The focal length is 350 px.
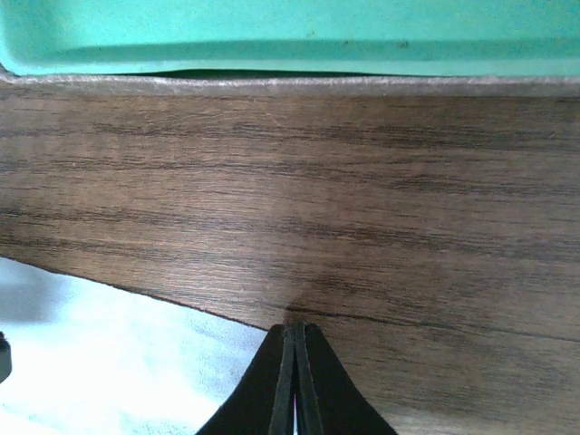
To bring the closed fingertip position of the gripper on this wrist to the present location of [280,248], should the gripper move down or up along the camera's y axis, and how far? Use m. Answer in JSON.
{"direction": "up", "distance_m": 0.026}

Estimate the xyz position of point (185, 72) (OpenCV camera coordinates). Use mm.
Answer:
(-22, -31, 75)

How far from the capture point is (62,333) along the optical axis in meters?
0.112

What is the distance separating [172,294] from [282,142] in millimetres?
54

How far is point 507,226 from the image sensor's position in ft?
0.275

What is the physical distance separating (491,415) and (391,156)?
73mm

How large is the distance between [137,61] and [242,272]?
0.058m

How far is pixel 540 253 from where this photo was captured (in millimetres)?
83

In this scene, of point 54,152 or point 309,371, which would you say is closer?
point 309,371

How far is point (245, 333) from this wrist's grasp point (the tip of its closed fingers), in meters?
0.015

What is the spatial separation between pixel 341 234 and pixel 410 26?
2.01 inches

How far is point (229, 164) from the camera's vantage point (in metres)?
0.094

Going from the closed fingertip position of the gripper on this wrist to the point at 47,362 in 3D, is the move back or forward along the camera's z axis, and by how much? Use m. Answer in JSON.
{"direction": "forward", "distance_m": 0.019}

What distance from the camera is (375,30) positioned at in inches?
3.18

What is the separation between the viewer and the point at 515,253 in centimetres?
8.4

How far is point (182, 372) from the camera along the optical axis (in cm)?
10.6

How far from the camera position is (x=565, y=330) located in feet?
0.279

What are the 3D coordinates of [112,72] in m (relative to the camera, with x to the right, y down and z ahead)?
(-0.039, -0.032, 0.078)

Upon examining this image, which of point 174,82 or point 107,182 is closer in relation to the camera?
point 174,82

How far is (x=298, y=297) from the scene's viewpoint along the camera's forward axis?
9.6cm

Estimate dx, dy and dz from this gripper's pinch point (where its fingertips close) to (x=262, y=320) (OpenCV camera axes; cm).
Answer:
(-0.9, -0.6, 0.4)

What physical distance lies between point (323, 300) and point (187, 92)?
0.063 m

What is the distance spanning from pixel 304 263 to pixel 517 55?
69 mm

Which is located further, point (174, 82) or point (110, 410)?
point (110, 410)

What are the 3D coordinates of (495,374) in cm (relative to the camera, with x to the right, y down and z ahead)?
(5.3, 4.0, 9.0)
